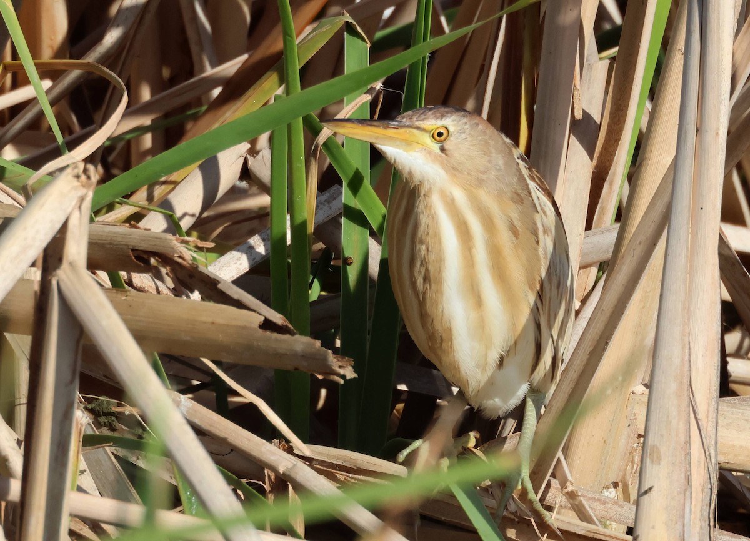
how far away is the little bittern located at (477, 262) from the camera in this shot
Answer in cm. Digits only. 67.9
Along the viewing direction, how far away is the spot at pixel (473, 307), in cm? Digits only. 68.3
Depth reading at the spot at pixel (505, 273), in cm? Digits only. 68.2
